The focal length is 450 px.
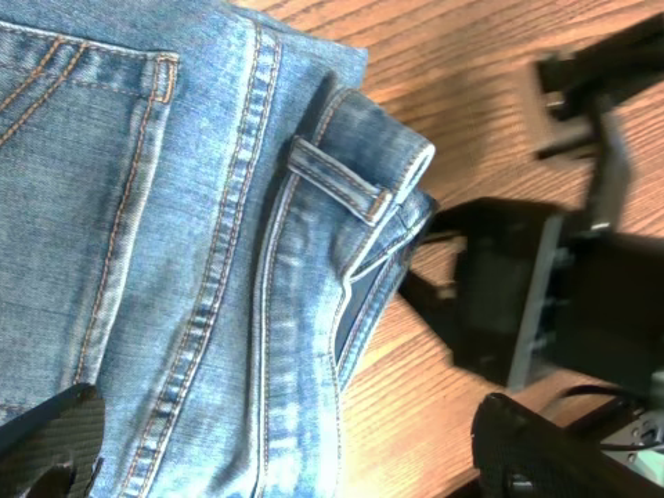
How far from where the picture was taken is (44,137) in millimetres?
132

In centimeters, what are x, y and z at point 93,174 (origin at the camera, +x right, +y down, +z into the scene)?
(-7.8, -2.4, 14.0)

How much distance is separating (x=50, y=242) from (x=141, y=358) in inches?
2.27

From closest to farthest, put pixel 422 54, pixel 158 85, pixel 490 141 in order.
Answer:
pixel 158 85, pixel 422 54, pixel 490 141

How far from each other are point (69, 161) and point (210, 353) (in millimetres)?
93

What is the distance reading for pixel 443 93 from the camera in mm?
251

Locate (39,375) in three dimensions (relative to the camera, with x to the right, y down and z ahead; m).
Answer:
(-0.105, 0.045, 0.151)

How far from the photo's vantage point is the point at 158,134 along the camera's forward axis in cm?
14.6

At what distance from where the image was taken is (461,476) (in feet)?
1.359

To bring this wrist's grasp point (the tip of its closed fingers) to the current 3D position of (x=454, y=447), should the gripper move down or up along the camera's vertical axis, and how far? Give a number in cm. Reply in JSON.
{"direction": "down", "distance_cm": 13.5}

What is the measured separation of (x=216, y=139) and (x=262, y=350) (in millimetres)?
90

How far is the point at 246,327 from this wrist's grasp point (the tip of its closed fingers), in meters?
0.097

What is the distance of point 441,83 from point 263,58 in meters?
0.128

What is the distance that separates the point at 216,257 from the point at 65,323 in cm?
5.9

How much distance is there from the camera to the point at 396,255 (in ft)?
0.658

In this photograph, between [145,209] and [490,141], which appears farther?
[490,141]

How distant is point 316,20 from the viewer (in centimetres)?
20.7

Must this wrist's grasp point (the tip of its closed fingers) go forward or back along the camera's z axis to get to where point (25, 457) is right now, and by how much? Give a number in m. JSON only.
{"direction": "back", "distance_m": 0.030}

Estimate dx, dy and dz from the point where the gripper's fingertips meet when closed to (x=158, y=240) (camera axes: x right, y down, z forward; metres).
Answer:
(-0.054, -0.037, 0.066)

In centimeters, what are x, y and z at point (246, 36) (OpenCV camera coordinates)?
(-2.9, -7.1, 14.8)

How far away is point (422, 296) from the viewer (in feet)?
0.682

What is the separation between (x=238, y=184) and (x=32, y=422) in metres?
0.116

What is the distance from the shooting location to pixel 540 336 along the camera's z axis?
0.161 metres

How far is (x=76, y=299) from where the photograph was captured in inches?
5.92

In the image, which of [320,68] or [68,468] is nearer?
[68,468]

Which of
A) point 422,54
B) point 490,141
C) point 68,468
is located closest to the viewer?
point 68,468

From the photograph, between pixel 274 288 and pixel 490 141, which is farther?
pixel 490 141
